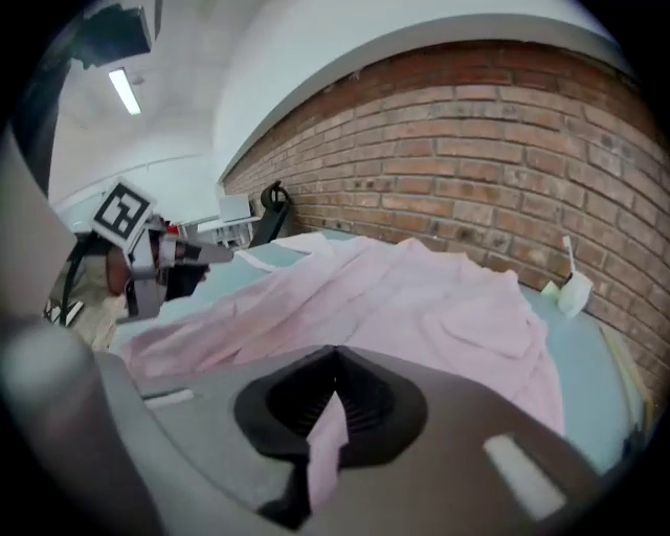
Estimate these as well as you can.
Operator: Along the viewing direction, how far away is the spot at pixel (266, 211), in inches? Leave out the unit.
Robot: 40.6
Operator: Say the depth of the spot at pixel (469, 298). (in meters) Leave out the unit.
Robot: 0.228
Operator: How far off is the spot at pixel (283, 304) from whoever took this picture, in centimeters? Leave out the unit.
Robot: 23.8
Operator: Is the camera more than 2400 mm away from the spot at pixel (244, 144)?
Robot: Nope.
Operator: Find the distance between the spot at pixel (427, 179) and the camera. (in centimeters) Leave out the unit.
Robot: 39.3
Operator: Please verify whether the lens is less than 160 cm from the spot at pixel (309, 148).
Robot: Yep.
